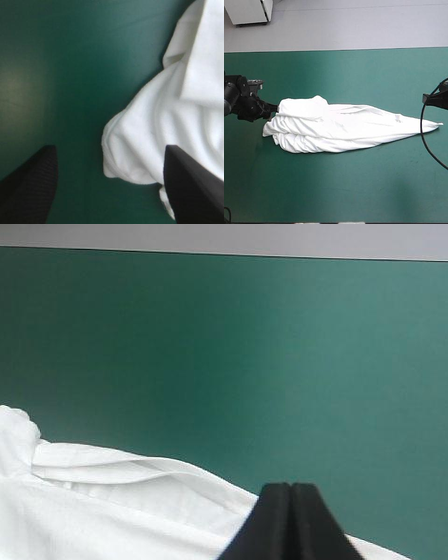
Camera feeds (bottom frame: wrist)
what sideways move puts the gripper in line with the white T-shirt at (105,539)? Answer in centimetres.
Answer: 17.1 left
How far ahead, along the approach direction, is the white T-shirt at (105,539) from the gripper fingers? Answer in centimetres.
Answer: 26.5
